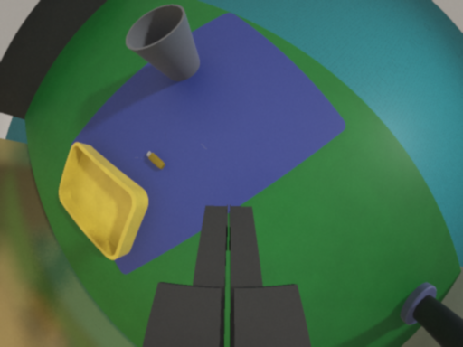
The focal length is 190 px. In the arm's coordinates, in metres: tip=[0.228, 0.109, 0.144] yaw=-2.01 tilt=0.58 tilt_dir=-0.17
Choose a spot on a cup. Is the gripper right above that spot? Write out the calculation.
Cup: pixel (171, 48)
Going straight down, the gripper lands at: (246, 199)
Gap right in the picture: about -0.082 m
Gap up in the picture: about 0.178 m
Picture right, in the arm's axes = (cos(yaw), sin(yaw)) = (cos(-2.01), sin(-2.01)) = (-0.425, -0.905)
Picture up, in the arm's axes = (-sin(yaw), cos(yaw)) = (0.905, -0.425)
Move = gap right * picture right + gap up * picture up = -0.082 * (-0.425, -0.905) + 0.178 * (0.905, -0.425) = (0.196, -0.001) m
Goal = tip + move = (0.228, 0.109) + (0.196, -0.001) = (0.424, 0.108) m
Length of the move = sqrt(0.196^2 + (-0.001)^2) = 0.196 m
Lined up (within 0.02 m)? 0.196 >= 0.02, so no
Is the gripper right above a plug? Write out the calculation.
Plug: pixel (155, 160)
Going straight down, the gripper lands at: (246, 199)
Gap right in the picture: about -0.130 m
Gap up in the picture: about 0.051 m
Picture right, in the arm's axes = (cos(yaw), sin(yaw)) = (cos(-2.01), sin(-2.01)) = (-0.425, -0.905)
Picture up, in the arm's axes = (-sin(yaw), cos(yaw)) = (0.905, -0.425)
Move = gap right * picture right + gap up * picture up = -0.130 * (-0.425, -0.905) + 0.051 * (0.905, -0.425) = (0.101, 0.096) m
Goal = tip + move = (0.228, 0.109) + (0.101, 0.096) = (0.329, 0.205) m
Length of the move = sqrt(0.101^2 + 0.096^2) = 0.139 m
Lined up (within 0.02 m)? 0.139 >= 0.02, so no
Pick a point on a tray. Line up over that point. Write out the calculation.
Tray: pixel (102, 201)
Going straight down, the gripper lands at: (246, 199)
Gap right in the picture: about -0.249 m
Gap up in the picture: about -0.018 m
Picture right, in the arm's axes = (cos(yaw), sin(yaw)) = (cos(-2.01), sin(-2.01)) = (-0.425, -0.905)
Picture up, in the arm's axes = (-sin(yaw), cos(yaw)) = (0.905, -0.425)
Move = gap right * picture right + gap up * picture up = -0.249 * (-0.425, -0.905) + (-0.018) * (0.905, -0.425) = (0.090, 0.233) m
Goal = tip + move = (0.228, 0.109) + (0.090, 0.233) = (0.318, 0.342) m
Length of the move = sqrt(0.090^2 + 0.233^2) = 0.250 m
Lined up to begin with (within 0.02 m)? 0.250 >= 0.02, so no
